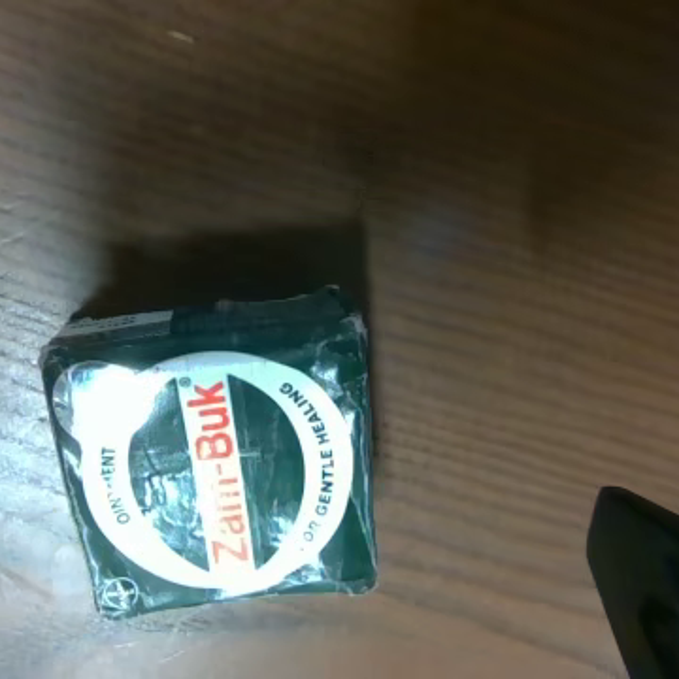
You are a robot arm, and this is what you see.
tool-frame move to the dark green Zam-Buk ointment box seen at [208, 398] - Left 1.0 centimetres, up 1.2 centimetres and forward 3.0 centimetres.
